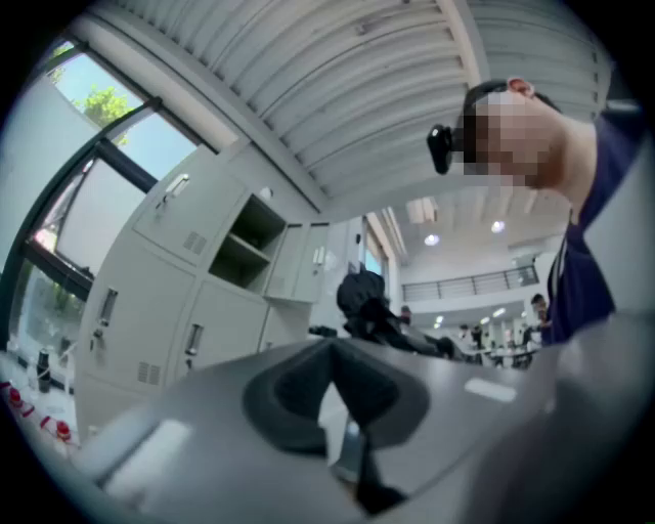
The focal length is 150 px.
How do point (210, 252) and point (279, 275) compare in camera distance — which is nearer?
point (210, 252)

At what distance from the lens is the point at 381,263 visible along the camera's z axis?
5.759 meters

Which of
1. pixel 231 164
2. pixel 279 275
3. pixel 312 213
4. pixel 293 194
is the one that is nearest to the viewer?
pixel 279 275

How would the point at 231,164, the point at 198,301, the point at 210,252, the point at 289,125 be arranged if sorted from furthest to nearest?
1. the point at 289,125
2. the point at 231,164
3. the point at 210,252
4. the point at 198,301

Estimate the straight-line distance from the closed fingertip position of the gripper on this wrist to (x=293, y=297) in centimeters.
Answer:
52.4

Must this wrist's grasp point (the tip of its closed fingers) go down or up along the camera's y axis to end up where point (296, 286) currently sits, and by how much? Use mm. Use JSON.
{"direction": "down", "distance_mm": 49}

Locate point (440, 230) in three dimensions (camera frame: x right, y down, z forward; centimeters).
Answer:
(397.4, -110.2, 474.5)

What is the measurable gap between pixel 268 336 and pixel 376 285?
529 millimetres

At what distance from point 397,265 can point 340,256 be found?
4769 mm

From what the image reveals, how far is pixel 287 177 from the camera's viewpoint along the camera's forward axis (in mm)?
1538

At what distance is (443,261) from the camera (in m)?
5.359

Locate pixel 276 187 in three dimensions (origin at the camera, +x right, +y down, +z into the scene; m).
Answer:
(-0.517, -0.739, 1.413)

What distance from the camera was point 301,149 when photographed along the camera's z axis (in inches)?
55.11

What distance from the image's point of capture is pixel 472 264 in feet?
15.603

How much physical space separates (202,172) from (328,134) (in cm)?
125.9

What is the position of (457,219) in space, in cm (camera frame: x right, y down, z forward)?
(424.7, -139.0, 412.0)

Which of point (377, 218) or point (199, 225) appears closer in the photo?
point (199, 225)

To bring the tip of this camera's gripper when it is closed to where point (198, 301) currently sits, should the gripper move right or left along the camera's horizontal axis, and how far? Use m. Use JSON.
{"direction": "left", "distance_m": 0.439}

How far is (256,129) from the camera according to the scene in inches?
42.08

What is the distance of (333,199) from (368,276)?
70.50 inches

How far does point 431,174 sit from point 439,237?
5080 mm

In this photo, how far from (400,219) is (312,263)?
5.207m

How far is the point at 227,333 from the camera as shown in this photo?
1.551 ft

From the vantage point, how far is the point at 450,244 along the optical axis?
4.934 meters

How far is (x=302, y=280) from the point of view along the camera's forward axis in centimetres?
63.9

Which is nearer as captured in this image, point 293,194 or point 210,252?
point 210,252

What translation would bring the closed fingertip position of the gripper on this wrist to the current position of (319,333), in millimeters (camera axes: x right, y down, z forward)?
(-65, 405, 825)
